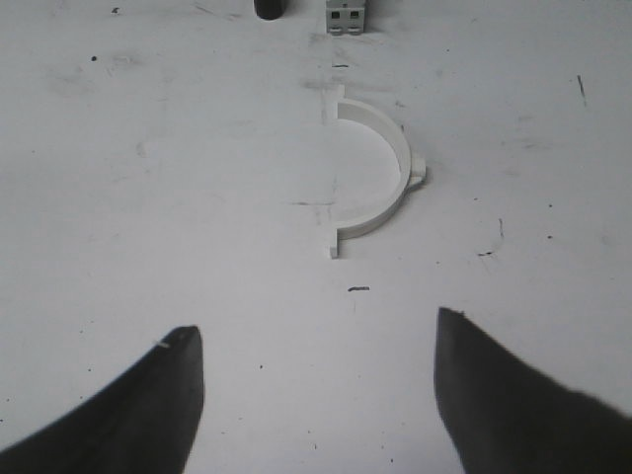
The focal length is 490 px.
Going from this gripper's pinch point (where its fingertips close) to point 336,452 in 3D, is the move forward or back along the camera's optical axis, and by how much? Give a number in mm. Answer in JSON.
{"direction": "forward", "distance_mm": 192}

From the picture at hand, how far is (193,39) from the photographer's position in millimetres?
470

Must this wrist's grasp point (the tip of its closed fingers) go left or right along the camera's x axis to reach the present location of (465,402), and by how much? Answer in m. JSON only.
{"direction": "right", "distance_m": 0.028}

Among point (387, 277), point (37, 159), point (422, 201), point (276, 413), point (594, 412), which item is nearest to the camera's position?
point (594, 412)

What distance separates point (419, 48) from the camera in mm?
453

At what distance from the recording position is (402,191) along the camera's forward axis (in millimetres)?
372

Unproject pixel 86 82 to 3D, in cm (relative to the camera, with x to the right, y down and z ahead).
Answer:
(-20.8, -13.1, 45.1)

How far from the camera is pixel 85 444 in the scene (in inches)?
2.71

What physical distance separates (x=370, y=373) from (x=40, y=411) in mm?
222

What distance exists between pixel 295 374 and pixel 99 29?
38.5 cm

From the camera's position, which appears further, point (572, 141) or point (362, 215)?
point (572, 141)

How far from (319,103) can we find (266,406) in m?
0.255

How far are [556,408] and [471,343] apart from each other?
24 mm

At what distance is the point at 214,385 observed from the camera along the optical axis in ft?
1.082

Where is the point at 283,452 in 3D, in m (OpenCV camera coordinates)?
(-0.018, 0.144, 0.310)

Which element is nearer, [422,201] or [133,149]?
[422,201]

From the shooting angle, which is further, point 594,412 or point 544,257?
point 544,257

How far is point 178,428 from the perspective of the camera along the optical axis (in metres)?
0.098

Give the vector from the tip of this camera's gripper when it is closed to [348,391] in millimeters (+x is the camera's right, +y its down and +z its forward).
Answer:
(20, 78, 208)

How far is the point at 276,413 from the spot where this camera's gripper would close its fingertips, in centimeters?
22.5

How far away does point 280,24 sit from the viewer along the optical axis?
1.556 ft

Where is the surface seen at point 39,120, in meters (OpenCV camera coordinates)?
(-0.241, -0.092, 0.433)

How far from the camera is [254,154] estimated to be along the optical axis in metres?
0.410

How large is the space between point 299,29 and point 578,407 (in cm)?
45.4

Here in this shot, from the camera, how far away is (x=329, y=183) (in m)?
0.396

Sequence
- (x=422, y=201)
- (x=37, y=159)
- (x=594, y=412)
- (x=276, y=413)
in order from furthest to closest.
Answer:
(x=37, y=159) > (x=422, y=201) > (x=276, y=413) > (x=594, y=412)

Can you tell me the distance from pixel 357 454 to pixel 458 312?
11.7 cm
